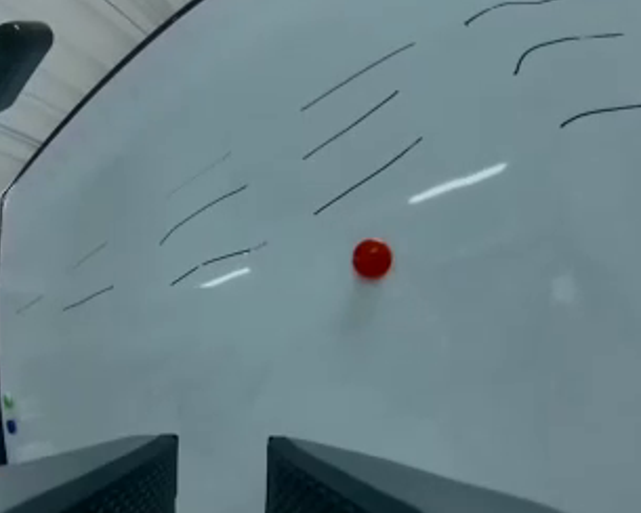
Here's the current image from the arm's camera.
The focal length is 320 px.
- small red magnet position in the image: x=373, y=257
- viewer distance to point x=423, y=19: 0.298 m
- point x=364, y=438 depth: 0.237 m
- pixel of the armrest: not visible
